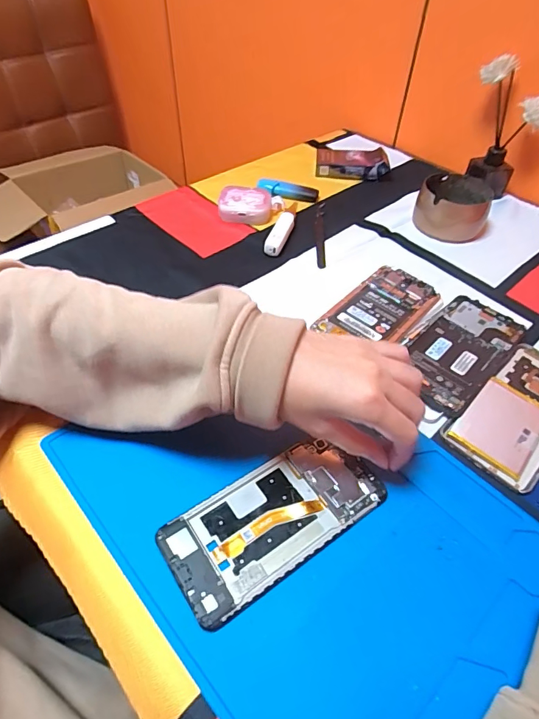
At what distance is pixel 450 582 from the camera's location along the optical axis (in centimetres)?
27.5

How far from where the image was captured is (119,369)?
0.940ft

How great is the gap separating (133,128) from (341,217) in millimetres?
1385

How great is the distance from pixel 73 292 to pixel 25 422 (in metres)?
0.127

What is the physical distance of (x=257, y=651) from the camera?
248mm

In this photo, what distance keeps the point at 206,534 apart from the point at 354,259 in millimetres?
351

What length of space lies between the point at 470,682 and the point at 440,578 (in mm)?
55

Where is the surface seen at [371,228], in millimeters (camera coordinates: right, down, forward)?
(130, -168, 562)

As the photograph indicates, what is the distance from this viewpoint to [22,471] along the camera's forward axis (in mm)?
318

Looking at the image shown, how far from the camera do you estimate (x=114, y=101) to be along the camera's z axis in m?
1.178

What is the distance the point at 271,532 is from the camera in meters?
0.289

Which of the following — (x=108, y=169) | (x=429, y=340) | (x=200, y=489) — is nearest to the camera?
(x=200, y=489)

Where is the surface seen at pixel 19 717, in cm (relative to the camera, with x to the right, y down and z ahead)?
(-16.9, 24.2, 29.3)

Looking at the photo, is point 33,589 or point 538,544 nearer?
point 538,544

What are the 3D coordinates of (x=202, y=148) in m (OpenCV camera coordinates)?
(-0.257, -0.808, 1.691)

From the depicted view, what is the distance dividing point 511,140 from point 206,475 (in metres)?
0.590

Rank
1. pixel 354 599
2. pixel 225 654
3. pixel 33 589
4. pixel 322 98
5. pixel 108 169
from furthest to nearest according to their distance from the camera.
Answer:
pixel 322 98
pixel 108 169
pixel 33 589
pixel 354 599
pixel 225 654

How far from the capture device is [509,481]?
32.2cm

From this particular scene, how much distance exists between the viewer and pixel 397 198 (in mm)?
613

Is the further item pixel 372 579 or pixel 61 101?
pixel 61 101

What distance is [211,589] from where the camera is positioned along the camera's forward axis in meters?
0.260

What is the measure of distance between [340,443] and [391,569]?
8.7 centimetres

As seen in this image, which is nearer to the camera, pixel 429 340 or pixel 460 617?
pixel 460 617
